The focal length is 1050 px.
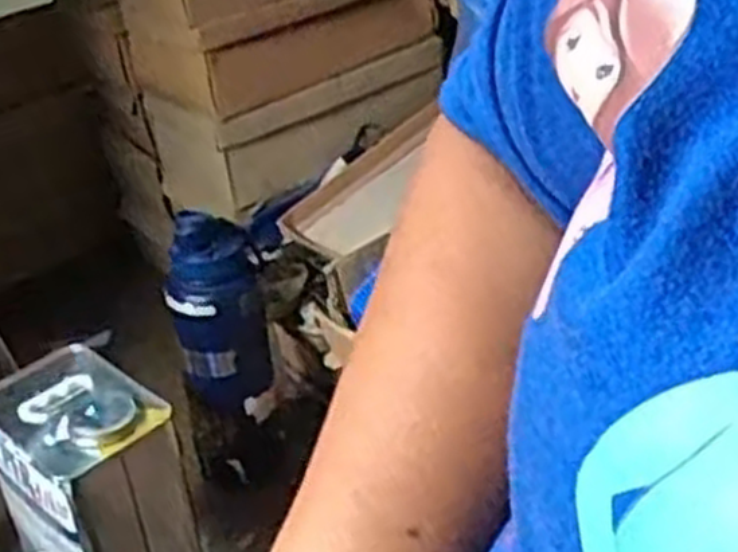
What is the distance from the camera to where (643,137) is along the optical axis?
180 mm

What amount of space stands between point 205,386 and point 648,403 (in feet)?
2.851

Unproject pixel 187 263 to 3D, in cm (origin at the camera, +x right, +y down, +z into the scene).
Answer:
(-16.4, -1.1, 94.9)

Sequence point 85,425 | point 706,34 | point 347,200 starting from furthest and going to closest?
point 347,200
point 85,425
point 706,34

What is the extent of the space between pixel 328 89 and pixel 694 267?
104.0cm

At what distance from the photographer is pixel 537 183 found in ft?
1.028

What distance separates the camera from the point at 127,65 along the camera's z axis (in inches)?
44.72

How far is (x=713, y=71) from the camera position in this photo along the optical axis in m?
0.178

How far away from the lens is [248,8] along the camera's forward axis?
106.9cm

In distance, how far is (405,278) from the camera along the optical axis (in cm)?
32.7

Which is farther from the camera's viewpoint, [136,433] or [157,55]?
[157,55]

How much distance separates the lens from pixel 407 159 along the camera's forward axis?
1.233m

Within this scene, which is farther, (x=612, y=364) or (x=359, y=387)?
(x=359, y=387)

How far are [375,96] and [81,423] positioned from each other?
0.566m

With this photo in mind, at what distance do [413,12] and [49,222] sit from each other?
21.35 inches

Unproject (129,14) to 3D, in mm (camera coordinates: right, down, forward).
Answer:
(-250, -274, 1080)

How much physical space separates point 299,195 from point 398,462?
0.905 metres

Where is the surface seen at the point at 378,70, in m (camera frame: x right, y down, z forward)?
(0.011, -0.241, 1.216)

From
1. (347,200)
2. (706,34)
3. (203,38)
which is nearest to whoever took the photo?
(706,34)

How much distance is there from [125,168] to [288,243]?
0.330 metres

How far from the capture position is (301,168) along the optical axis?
1183 mm

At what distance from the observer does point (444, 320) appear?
315 mm
